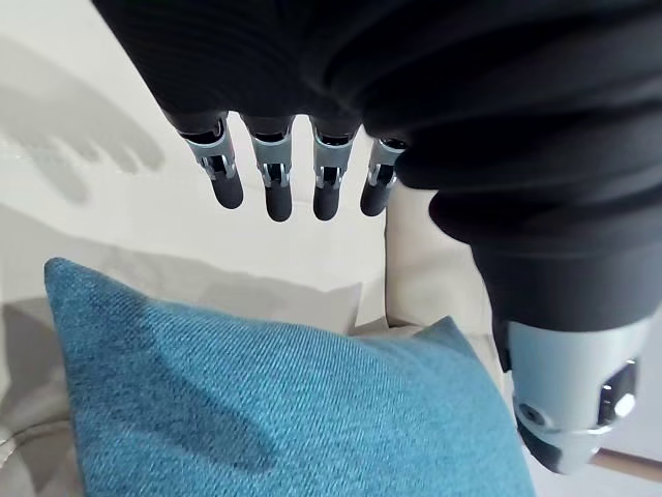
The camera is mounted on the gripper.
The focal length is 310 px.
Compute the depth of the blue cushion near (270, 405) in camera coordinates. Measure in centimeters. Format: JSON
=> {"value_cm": 11.9}
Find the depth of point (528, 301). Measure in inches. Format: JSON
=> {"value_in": 2.6}
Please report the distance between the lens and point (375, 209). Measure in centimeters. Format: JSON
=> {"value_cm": 17.5}
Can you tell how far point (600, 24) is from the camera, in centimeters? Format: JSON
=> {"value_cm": 3.7}
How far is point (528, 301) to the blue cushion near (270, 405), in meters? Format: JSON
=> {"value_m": 0.097}
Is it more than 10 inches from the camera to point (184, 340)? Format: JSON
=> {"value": false}
